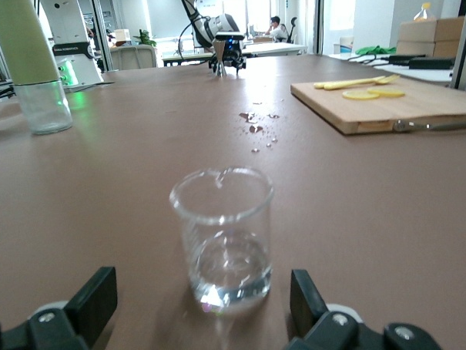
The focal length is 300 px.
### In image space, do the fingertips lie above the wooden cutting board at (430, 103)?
no

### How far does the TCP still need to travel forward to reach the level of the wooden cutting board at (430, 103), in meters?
0.270 m

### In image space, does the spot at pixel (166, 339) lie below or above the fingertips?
below

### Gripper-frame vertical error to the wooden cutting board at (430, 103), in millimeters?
118 mm up

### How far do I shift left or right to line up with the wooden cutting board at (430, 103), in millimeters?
304 mm right

